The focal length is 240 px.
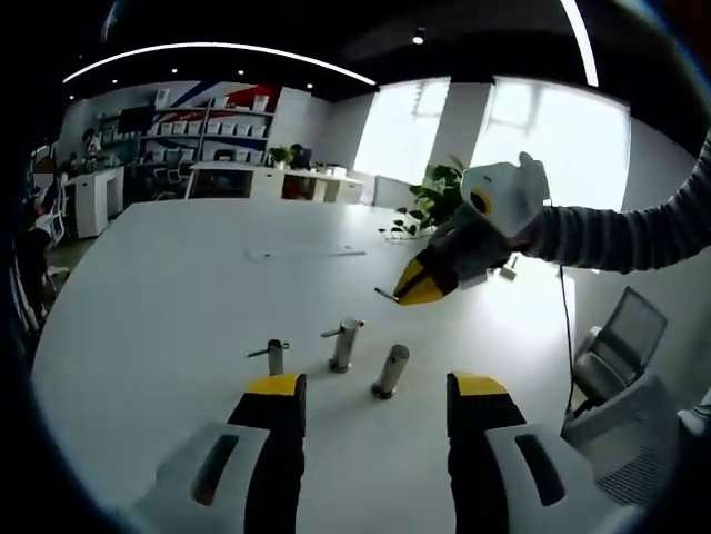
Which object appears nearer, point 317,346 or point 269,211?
point 317,346

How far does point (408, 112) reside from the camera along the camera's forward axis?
3214mm

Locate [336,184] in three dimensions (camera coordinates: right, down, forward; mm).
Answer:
(-518, -1299, 3300)

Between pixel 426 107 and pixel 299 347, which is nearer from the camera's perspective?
pixel 299 347

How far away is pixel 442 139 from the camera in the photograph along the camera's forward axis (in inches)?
103.77

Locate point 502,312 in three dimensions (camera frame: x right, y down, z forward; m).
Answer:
(0.322, 0.098, 0.508)

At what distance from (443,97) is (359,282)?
3583 mm

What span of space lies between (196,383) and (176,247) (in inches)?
14.24

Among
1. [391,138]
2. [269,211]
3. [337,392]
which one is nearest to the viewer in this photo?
[337,392]

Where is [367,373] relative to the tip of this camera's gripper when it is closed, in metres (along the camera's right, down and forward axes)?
(-0.008, 0.061, 0.145)

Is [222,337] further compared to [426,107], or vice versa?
[426,107]

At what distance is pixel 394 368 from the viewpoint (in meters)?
0.214

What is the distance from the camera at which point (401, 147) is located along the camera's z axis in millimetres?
3402

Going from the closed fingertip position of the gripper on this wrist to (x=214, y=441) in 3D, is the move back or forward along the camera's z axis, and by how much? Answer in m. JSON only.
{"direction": "back", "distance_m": 0.069}

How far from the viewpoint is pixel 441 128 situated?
2616mm

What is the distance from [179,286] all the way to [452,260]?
395mm

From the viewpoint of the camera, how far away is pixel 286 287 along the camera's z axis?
37.7 cm

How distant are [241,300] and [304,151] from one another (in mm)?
3828

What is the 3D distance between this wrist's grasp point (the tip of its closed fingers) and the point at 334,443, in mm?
114

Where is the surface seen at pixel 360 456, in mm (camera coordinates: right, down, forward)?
(-9, 163, 161)

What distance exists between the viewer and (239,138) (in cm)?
373.0

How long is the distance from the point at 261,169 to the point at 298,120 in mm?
3087

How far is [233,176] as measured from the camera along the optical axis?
3.806m

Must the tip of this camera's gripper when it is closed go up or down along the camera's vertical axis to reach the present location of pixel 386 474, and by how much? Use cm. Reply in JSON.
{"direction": "down", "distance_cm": 11.7}

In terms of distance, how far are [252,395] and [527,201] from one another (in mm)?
233

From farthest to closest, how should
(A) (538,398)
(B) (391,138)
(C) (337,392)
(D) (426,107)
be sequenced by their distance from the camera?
(B) (391,138)
(D) (426,107)
(A) (538,398)
(C) (337,392)

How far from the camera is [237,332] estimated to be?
255mm
